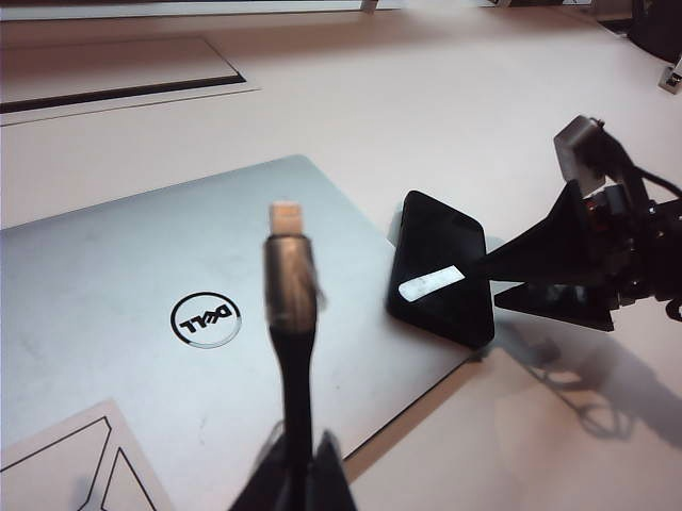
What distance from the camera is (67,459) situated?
22.1 cm

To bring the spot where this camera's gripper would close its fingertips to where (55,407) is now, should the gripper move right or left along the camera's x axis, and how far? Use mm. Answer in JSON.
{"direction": "left", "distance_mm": 132}

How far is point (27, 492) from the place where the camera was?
0.680 feet

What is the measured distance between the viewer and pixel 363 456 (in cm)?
28.4

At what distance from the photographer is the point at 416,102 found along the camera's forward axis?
1.986ft

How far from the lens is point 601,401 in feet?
1.205

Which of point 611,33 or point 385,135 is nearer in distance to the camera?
point 385,135

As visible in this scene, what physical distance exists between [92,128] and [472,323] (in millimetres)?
340

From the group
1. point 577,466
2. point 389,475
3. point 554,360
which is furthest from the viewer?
point 554,360

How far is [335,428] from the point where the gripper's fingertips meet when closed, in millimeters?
185

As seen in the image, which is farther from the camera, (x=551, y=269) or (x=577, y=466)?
(x=577, y=466)

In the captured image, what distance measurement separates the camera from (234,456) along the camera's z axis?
0.801 ft

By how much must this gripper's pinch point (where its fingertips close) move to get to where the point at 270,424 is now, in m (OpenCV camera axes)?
(-0.034, 0.052, 0.165)

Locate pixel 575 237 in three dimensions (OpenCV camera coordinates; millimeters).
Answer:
(137, -12, 294)

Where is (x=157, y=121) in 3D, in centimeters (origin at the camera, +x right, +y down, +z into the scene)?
(-17.1, -12.0, 43.1)

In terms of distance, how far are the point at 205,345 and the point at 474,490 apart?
0.596 ft

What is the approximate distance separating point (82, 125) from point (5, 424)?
0.264 m

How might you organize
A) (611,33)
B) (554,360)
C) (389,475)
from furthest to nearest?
(611,33), (554,360), (389,475)

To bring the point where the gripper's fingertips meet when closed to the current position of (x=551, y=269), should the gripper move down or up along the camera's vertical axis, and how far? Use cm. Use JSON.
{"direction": "up", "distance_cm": 3.0}

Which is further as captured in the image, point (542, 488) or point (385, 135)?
point (385, 135)

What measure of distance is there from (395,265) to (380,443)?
0.127 m

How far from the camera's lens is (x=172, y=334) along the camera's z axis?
0.278m

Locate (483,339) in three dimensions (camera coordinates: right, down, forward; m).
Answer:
(0.092, 0.057, 0.336)

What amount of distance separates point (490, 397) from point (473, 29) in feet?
2.419

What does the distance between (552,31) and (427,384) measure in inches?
37.81

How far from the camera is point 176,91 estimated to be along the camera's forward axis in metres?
0.470

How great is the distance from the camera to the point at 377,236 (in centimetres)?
38.8
